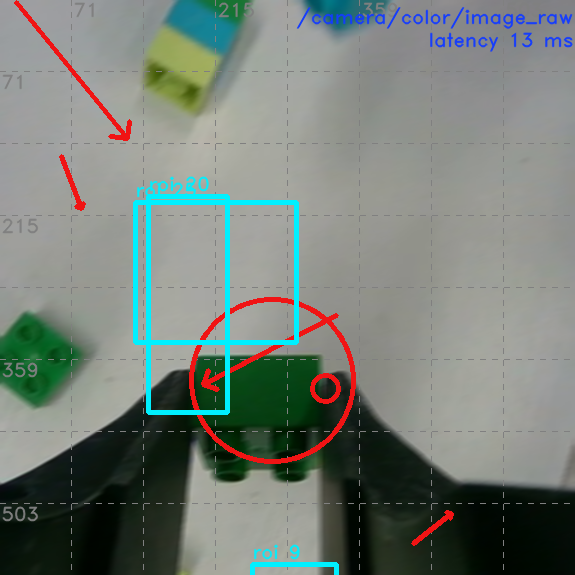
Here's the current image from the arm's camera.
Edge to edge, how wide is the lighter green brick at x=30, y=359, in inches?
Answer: 1.3 inches
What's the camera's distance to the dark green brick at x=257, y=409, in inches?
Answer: 5.2 inches
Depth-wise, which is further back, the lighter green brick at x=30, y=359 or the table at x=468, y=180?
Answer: The table
